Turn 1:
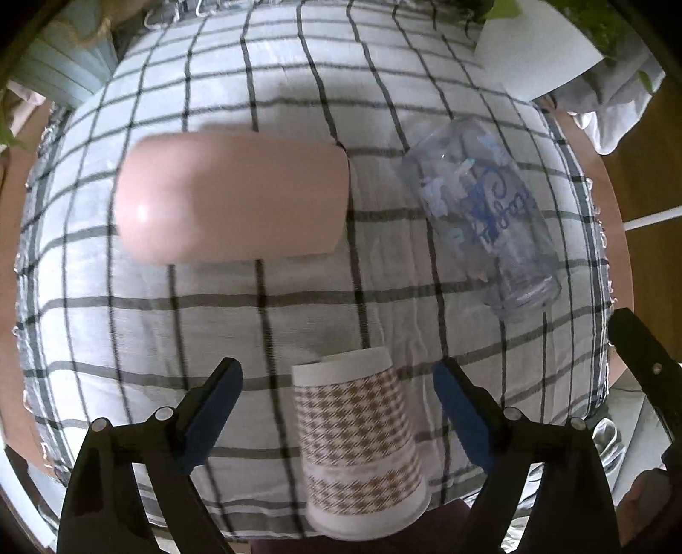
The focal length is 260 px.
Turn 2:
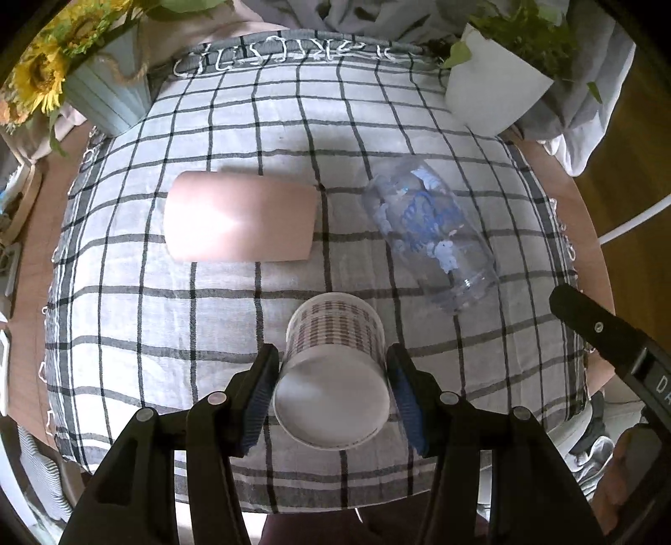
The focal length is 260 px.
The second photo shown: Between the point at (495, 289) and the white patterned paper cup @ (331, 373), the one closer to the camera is the white patterned paper cup @ (331, 373).
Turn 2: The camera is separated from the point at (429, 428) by 6.6 centimeters.
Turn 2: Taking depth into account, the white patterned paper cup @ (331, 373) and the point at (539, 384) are 27.1 centimeters apart.
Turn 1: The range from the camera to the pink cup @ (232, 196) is 9.7 centimeters.
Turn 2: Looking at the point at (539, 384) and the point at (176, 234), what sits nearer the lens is the point at (176, 234).
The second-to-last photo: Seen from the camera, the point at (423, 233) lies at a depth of 17.0 centimeters.
